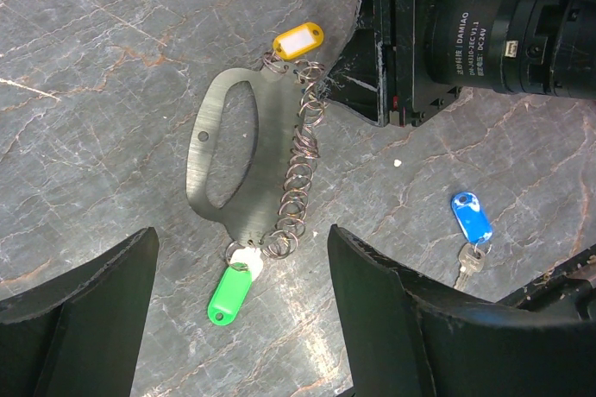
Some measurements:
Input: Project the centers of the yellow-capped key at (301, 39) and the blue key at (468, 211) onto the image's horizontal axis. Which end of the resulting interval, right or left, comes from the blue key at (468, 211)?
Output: Right
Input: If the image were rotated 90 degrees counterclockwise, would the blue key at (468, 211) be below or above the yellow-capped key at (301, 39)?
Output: Above
